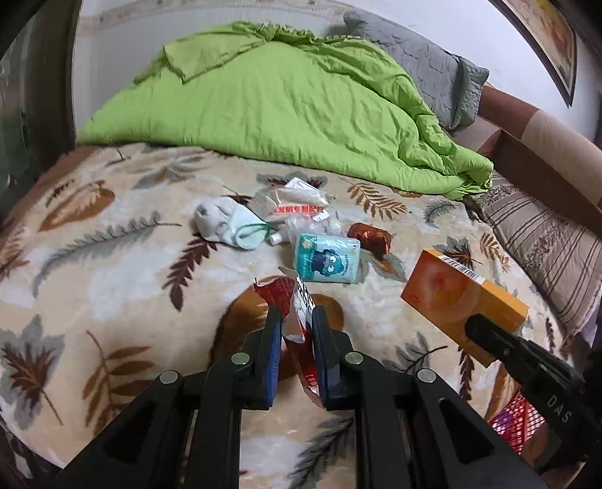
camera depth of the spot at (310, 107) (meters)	0.55
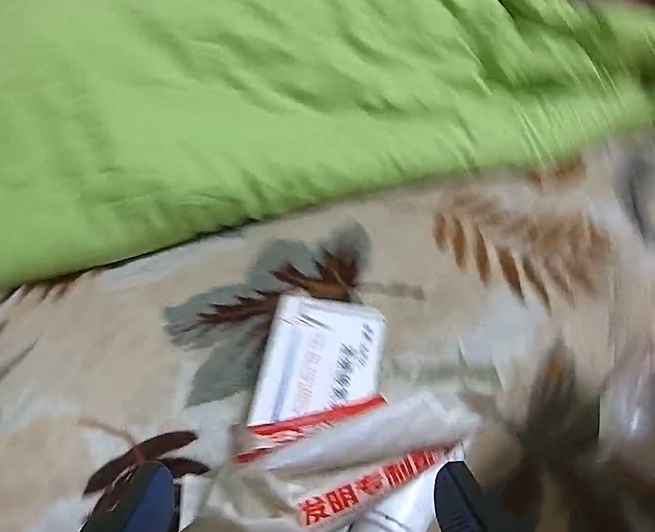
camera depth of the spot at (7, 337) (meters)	0.26
